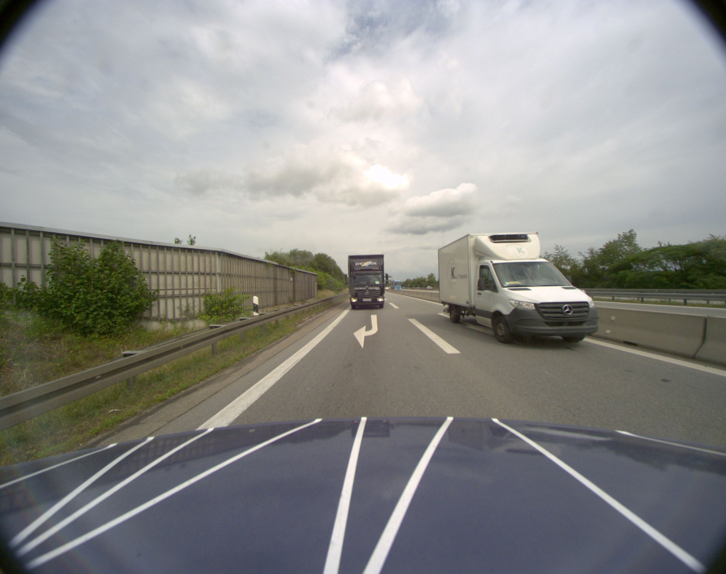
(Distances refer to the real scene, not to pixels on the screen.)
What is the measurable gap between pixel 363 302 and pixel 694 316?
50.9 ft

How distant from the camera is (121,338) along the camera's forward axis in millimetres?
6264

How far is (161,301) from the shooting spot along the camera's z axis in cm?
794

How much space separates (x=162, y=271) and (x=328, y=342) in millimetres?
5630

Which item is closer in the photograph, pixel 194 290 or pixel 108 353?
pixel 108 353

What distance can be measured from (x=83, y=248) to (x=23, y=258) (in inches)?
38.8

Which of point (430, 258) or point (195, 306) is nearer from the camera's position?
point (195, 306)

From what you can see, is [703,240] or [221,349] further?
[703,240]

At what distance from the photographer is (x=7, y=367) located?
476cm

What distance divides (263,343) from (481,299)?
21.5 feet

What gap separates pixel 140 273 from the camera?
751cm

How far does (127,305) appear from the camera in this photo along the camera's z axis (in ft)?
21.4

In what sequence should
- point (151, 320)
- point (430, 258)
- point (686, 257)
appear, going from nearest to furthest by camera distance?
point (151, 320), point (430, 258), point (686, 257)

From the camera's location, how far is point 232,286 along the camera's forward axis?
10.3m

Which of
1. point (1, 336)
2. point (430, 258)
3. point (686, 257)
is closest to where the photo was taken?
point (1, 336)

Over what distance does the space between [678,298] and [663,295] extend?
0.76 metres

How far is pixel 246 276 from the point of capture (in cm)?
1153

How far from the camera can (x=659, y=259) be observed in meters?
38.8

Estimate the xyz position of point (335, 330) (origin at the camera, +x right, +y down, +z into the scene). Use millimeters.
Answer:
(-1119, 1561, 9899)

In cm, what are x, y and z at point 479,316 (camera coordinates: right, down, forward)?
(342, 78, 755)

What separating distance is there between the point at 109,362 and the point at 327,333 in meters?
5.62

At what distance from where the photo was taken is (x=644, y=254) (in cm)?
4199

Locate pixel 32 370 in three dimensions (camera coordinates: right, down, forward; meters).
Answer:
(-6.28, 1.52, 4.81)
